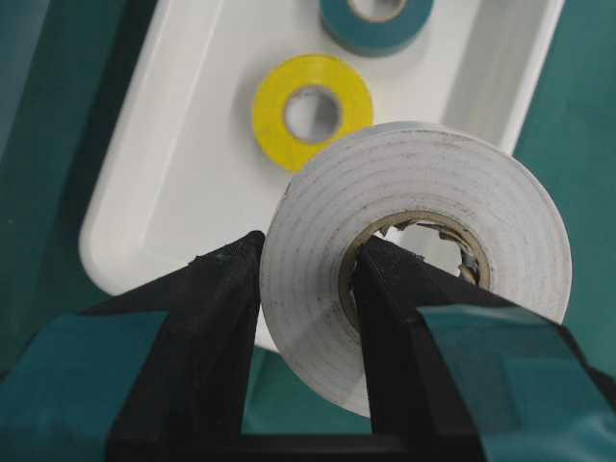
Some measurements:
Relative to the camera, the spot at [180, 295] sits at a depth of 11.0 centimeters.
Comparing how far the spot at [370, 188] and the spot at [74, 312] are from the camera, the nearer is the spot at [370, 188].
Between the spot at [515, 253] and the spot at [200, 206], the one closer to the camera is the spot at [515, 253].
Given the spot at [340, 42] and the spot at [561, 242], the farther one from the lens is the spot at [340, 42].
